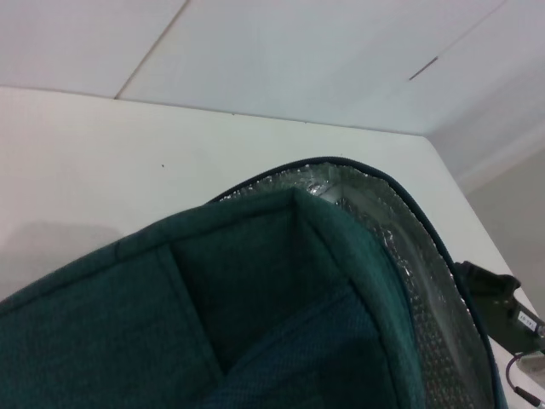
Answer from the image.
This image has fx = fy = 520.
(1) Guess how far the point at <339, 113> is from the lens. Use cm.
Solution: About 66.5 centimeters from the camera.
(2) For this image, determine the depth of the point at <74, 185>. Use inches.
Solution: The camera is 14.4 inches from the point at <74, 185>.
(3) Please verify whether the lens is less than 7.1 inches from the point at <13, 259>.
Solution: no
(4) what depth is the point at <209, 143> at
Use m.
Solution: About 0.495 meters.
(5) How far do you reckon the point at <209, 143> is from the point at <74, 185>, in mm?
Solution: Looks like 158 millimeters.
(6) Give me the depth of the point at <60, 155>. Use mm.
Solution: Maybe 373 millimeters.
